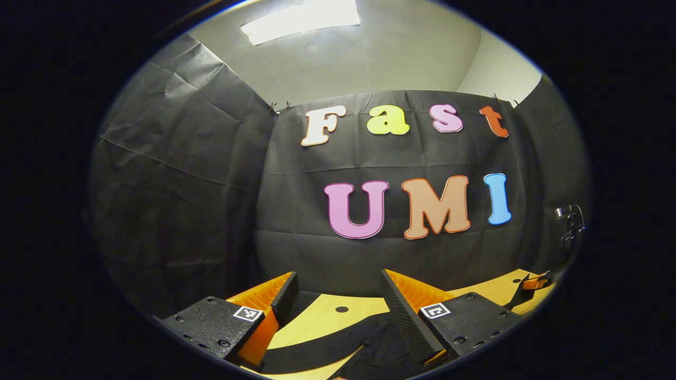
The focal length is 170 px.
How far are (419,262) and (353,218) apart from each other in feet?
1.242

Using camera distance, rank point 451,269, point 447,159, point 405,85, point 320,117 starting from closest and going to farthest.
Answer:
point 451,269, point 447,159, point 320,117, point 405,85

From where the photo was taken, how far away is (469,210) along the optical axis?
0.570 m

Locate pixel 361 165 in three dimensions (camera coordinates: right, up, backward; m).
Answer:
(0.115, 0.143, -0.799)

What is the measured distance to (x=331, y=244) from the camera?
0.731 m

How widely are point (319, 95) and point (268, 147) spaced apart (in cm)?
173.0

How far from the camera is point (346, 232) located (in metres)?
0.733

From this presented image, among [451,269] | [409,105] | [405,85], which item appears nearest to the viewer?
[451,269]

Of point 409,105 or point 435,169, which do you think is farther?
point 409,105

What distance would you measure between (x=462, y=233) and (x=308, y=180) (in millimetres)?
818

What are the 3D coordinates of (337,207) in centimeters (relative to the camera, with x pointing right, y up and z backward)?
(-0.4, -8.4, -78.0)

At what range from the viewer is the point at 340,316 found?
1.491 ft

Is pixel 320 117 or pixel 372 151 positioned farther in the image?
pixel 320 117

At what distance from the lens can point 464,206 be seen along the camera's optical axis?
0.580 meters

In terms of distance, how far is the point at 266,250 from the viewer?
815 mm

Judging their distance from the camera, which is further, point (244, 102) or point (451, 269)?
point (244, 102)

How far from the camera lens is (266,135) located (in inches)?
39.91

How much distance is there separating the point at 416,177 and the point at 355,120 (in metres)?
0.520

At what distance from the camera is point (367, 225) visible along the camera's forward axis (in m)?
0.711

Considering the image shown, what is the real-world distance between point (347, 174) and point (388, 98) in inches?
25.04

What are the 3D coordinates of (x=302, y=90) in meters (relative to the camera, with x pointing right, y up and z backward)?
(-0.534, 1.728, -2.040)

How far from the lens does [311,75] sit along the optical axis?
5.736 ft

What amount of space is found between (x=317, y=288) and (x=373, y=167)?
0.735m
